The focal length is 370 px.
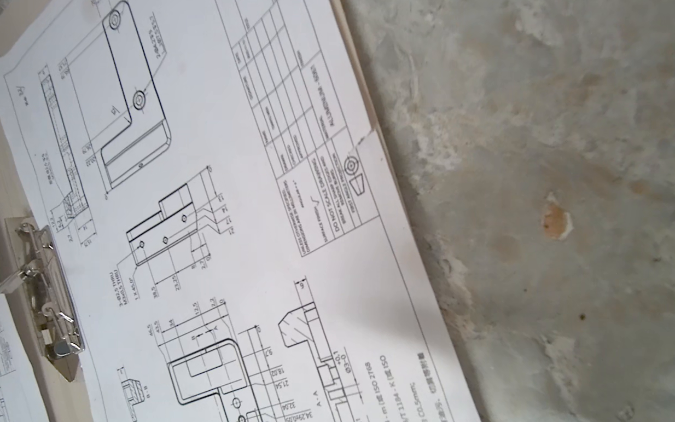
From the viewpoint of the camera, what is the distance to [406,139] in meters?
0.128

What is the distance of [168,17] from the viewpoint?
191mm

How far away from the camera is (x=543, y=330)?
0.335ft

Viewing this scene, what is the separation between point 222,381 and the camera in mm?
173

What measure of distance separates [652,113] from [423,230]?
0.070 metres

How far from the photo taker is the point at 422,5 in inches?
4.98

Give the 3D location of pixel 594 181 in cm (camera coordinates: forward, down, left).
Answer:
(9.7, -0.8, -7.3)

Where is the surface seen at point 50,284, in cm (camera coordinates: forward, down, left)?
(25.1, 4.5, 17.7)

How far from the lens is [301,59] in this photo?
0.151 meters

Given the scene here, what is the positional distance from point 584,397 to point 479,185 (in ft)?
0.220

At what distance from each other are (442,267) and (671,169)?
0.067m

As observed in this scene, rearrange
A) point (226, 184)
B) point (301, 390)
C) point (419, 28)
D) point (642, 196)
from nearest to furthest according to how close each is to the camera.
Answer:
1. point (642, 196)
2. point (419, 28)
3. point (301, 390)
4. point (226, 184)

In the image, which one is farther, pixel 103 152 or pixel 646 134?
pixel 103 152

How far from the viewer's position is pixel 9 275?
0.921 ft

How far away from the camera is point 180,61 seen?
0.187 metres

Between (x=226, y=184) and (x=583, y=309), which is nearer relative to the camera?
(x=583, y=309)

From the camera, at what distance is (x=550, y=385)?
0.100 metres

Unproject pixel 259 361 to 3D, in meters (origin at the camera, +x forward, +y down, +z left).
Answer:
(0.162, 0.063, 0.034)

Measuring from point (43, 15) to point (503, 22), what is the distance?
0.259 m

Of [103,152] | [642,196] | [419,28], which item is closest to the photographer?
[642,196]

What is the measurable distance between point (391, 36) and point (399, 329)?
0.095 m

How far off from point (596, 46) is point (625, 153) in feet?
0.095

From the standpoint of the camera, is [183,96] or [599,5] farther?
[183,96]
